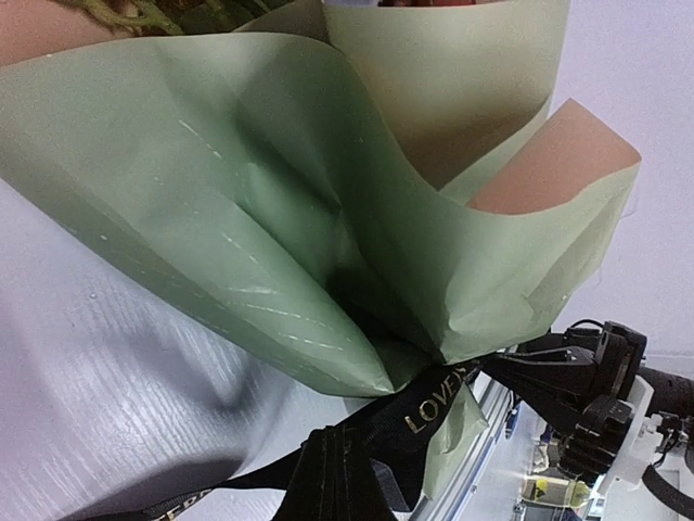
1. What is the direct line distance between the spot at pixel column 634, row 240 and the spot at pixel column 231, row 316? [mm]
737 millimetres
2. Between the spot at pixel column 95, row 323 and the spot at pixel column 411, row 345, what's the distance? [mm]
137 millimetres
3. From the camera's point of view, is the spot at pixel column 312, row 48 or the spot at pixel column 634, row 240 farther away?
the spot at pixel column 634, row 240
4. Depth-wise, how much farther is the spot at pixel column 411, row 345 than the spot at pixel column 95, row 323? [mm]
63 millimetres
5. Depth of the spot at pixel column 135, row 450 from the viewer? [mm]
114 millimetres
